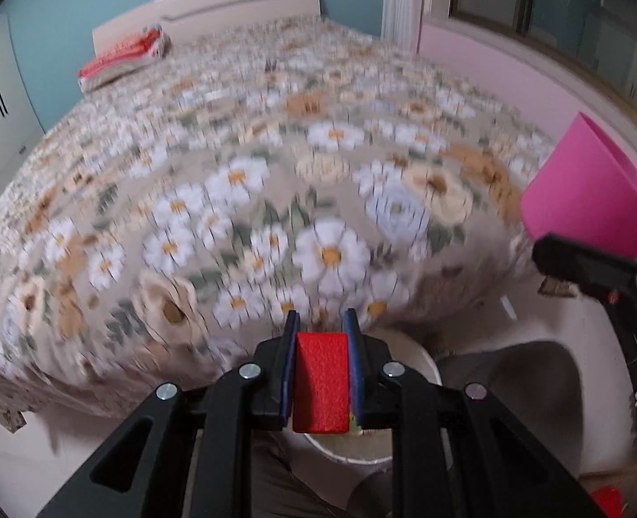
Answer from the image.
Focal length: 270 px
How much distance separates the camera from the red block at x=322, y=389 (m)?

0.082

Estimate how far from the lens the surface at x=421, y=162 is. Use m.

0.311

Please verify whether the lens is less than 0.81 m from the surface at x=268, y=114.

Yes

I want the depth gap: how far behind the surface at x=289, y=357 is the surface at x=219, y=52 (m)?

0.838

